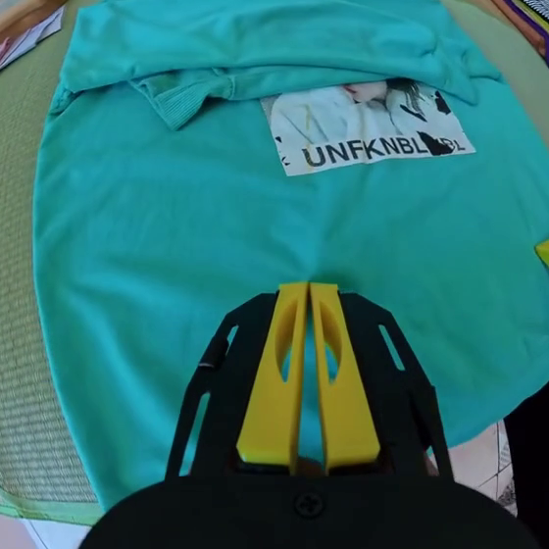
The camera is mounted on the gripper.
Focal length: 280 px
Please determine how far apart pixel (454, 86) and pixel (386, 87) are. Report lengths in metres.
around 0.148 metres
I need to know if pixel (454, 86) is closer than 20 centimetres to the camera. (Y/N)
N
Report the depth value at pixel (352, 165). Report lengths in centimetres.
around 30.7 centimetres
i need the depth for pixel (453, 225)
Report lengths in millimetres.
around 299 millimetres
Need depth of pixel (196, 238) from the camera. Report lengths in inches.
around 10.5 inches
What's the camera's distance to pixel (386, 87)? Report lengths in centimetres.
around 34.8 centimetres
